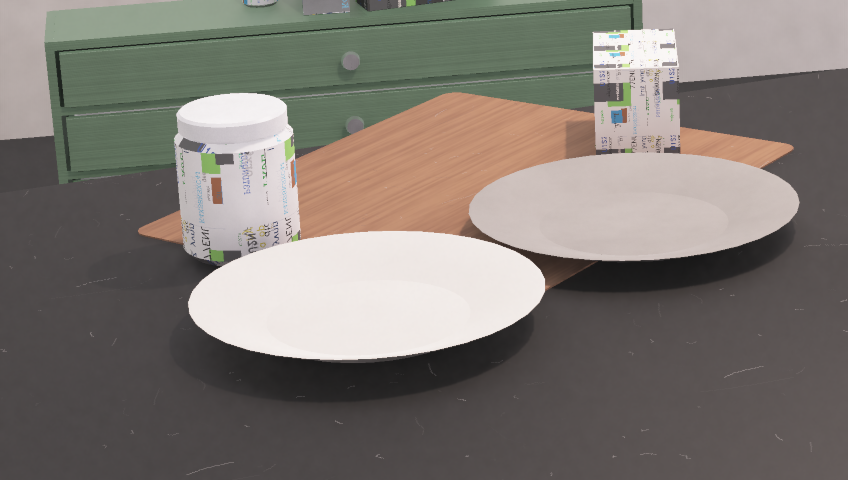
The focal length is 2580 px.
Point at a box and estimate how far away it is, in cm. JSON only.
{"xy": [636, 91], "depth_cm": 197.1}
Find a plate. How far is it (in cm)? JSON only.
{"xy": [366, 295], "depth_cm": 173.5}
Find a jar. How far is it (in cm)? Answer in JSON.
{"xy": [236, 176], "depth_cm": 178.4}
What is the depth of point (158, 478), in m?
1.488
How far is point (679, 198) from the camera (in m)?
1.888
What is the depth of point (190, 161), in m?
1.792
